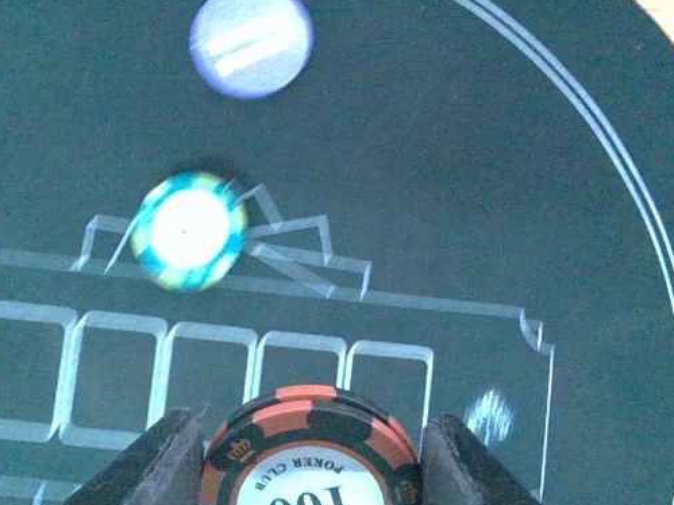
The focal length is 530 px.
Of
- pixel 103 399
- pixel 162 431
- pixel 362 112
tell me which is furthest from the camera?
pixel 362 112

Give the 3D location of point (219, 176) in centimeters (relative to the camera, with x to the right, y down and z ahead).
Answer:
(-4.7, -3.0, 20.8)

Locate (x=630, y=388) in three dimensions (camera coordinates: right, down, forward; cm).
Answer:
(12.0, 5.6, 22.0)

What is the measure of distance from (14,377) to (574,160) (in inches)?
9.45

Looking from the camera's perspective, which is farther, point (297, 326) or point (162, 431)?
point (297, 326)

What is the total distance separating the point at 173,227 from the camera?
7.53 inches

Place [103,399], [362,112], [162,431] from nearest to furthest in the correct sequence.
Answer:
[162,431] → [103,399] → [362,112]

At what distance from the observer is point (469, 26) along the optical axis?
22.5 cm

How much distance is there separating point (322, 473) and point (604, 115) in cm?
20.7

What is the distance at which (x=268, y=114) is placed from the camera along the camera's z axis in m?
0.213

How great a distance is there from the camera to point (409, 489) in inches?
2.52

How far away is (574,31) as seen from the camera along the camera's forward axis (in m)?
0.229

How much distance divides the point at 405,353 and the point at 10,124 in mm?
181

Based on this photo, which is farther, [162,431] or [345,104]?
[345,104]

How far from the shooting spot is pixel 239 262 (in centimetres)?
20.7

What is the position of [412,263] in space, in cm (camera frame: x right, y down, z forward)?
(3.0, 0.5, 21.4)

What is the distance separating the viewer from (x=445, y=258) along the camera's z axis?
0.216 meters

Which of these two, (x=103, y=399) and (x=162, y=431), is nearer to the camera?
(x=162, y=431)

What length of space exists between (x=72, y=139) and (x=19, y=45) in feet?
0.146

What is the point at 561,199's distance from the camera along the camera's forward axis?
0.223 metres

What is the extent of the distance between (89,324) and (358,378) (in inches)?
4.18

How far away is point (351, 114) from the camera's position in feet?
0.709

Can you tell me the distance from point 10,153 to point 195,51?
8.3 cm
